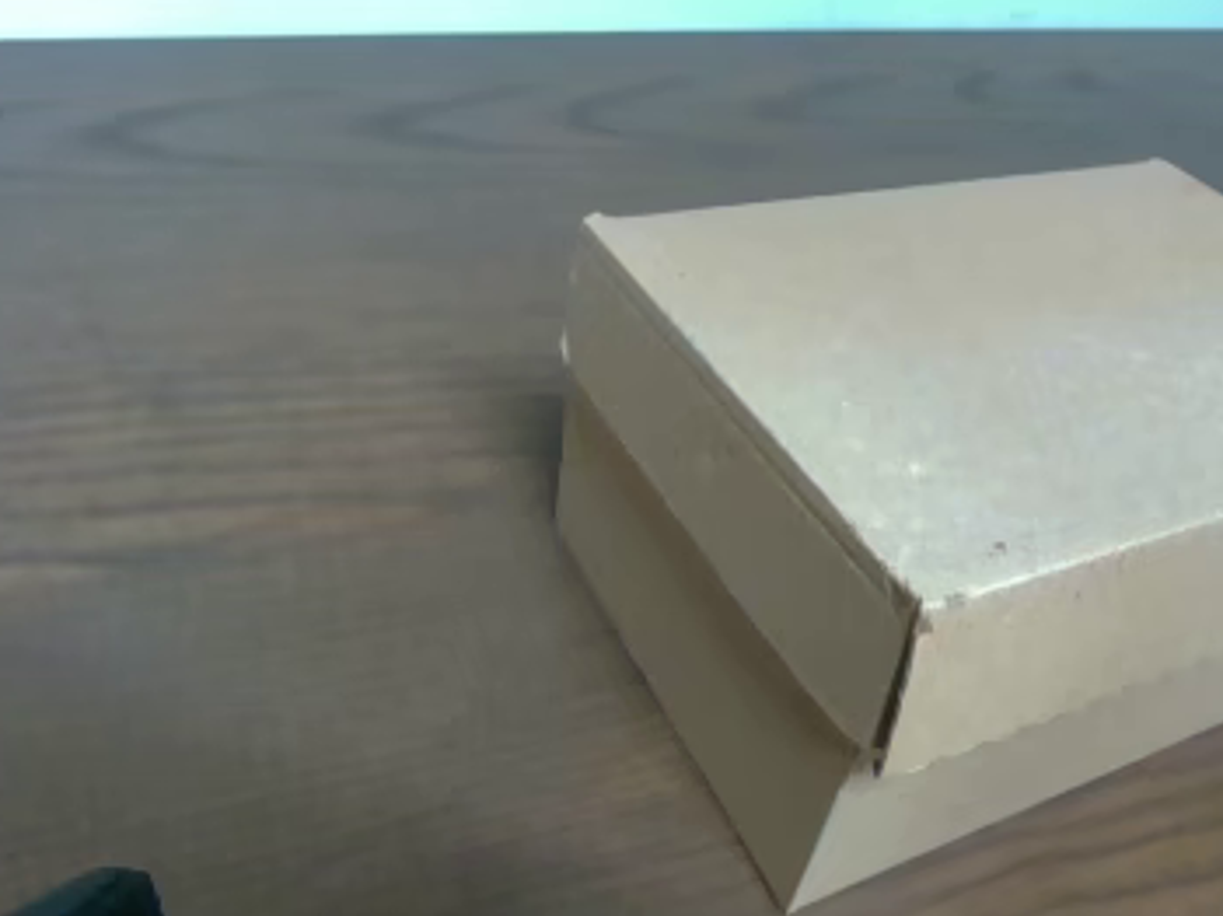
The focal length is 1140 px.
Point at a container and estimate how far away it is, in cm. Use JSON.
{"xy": [1095, 428], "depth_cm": 22.5}
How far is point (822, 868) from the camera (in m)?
0.247
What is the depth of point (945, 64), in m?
0.660
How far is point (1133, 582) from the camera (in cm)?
20.4
